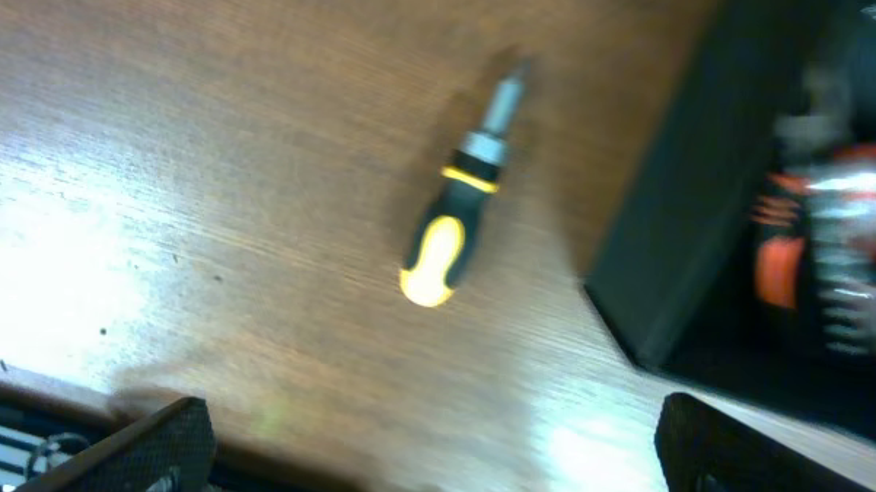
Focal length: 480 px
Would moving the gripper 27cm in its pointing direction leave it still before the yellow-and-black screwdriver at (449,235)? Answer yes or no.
no

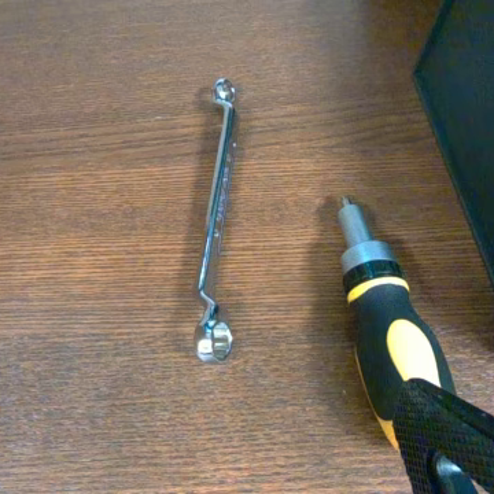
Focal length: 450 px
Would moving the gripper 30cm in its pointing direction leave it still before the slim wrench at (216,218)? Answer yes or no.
no

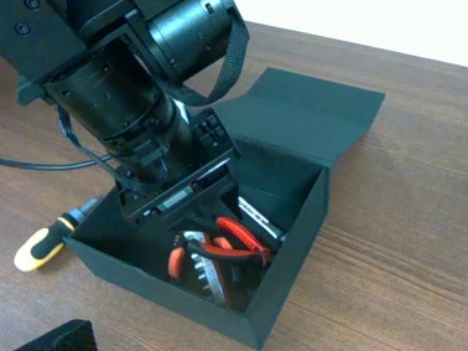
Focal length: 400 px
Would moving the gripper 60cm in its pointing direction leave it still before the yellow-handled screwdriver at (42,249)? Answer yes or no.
no

